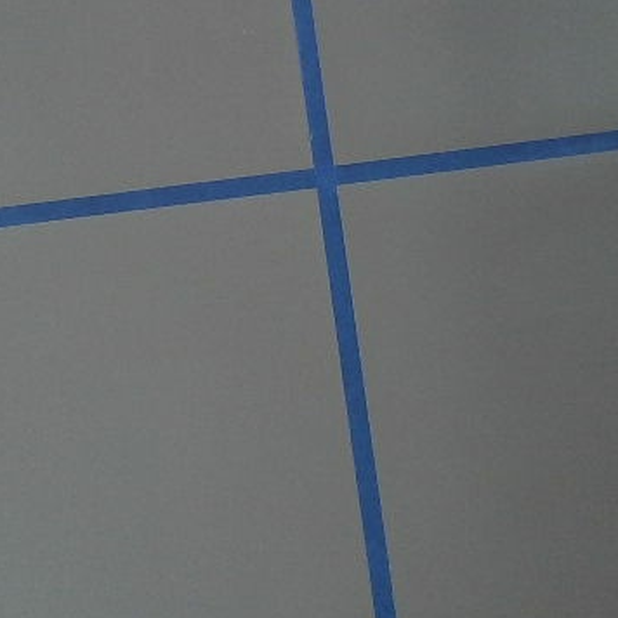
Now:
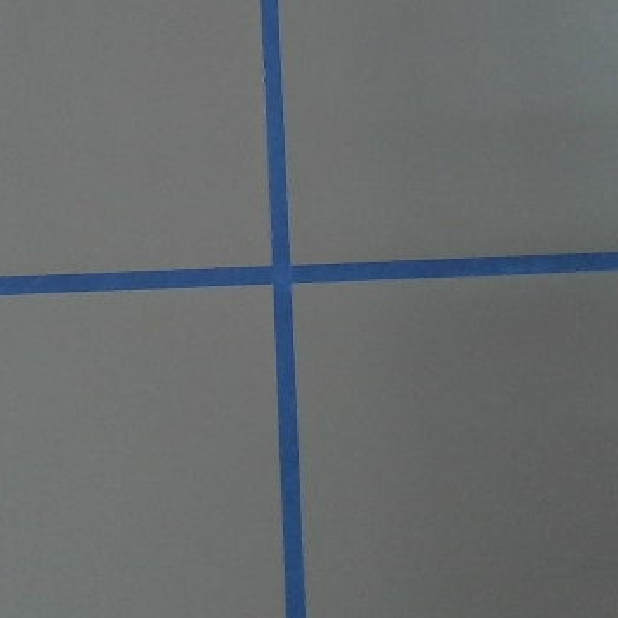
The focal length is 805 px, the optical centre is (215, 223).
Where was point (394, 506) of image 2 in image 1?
[465, 409]
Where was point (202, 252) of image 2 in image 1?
[238, 160]
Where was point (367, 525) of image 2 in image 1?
[438, 431]
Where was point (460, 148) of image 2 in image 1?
[506, 25]
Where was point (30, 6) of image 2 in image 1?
out of view
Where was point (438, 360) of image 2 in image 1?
[500, 252]
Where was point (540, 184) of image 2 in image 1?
[595, 57]
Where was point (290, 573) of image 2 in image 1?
[361, 488]
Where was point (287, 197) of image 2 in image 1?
[324, 93]
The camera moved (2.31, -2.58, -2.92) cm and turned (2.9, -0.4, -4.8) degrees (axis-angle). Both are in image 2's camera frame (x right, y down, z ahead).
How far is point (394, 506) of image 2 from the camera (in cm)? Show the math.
Same point in image 1: (465, 409)
Lens distortion: small
With the camera's turn undone = (465, 409) rotated by (-2.9, 0.4, 4.8) degrees = (456, 474)
Disparity in x = 456 − 394 = 62 px
Pixels from centre = 456 − 215 = 241 px
Depth = (focal length × move right − pixels from centre × move ahead) ÷ disparity = (805 × 2.31 − 241 × (-2.92)) ÷ 62 = (1859.55 − (-703.72)) ÷ 62 = 2563.27 ÷ 62 = 41.3 cm
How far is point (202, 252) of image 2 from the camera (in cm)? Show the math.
Same point in image 1: (238, 160)
Lens distortion: small
With the camera's turn undone = (238, 160) rotated by (-2.9, 0.4, 4.8) degrees = (247, 203)
Disparity in y = 203 − 252 = -49 px
Pixels from centre = 203 − 223 = -20 px
Depth = (focal length × move down − pixels from centre × move ahead) ÷ disparity = (805 × (-2.58) − (-20) × (-2.92)) ÷ (-49) = (-2076.9 − 58.4) ÷ (-49) = -2135.3 ÷ (-49) = 43.6 cm
